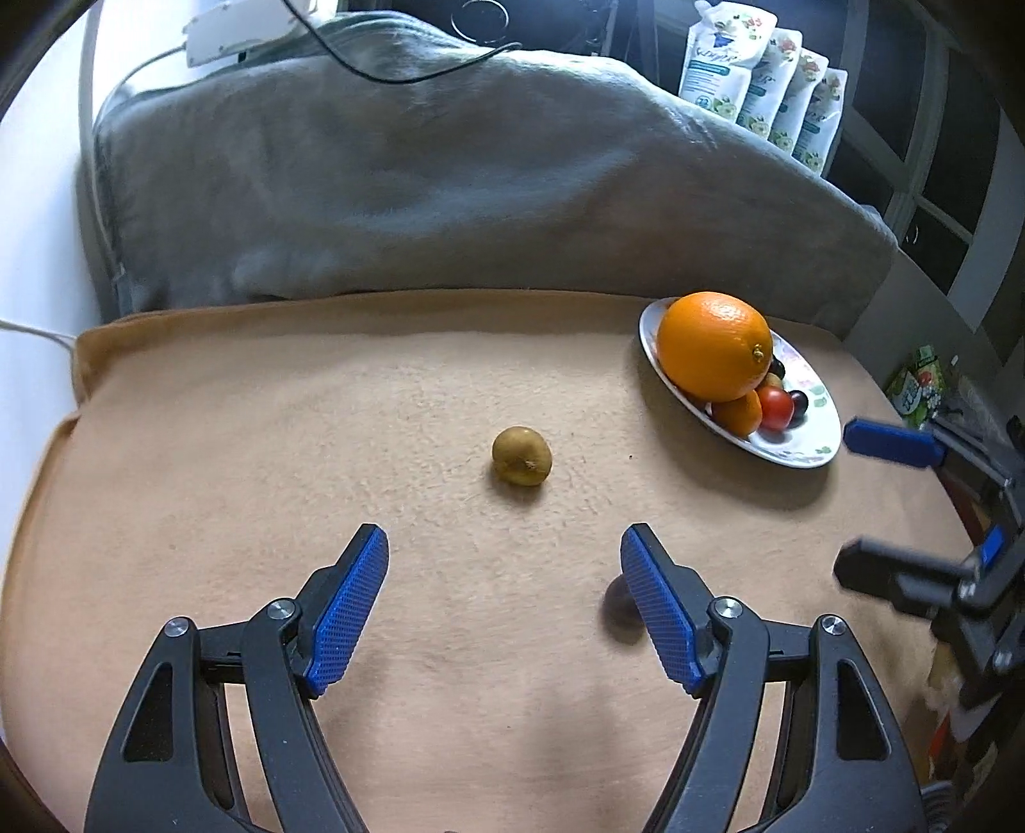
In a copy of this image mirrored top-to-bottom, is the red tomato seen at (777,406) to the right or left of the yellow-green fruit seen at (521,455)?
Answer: right
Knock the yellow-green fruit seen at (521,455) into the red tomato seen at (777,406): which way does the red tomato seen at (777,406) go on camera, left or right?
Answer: right
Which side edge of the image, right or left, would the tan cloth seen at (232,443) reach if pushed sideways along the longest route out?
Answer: right
